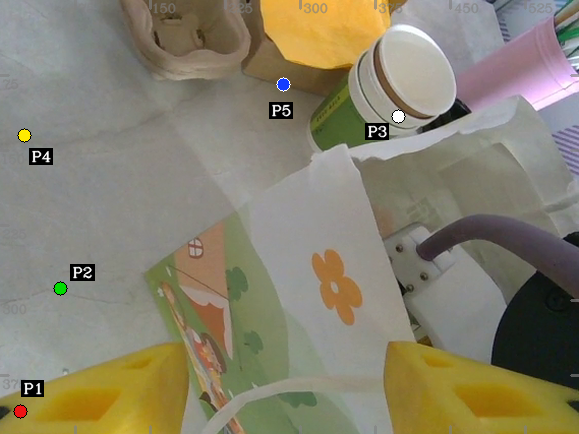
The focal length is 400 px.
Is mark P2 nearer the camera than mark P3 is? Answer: Yes
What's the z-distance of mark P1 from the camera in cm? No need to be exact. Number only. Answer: 6
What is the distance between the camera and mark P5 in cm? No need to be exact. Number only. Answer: 45
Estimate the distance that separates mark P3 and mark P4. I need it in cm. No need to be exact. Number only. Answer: 31
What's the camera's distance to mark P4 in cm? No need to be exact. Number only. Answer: 31
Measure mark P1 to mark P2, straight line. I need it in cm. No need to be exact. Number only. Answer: 27
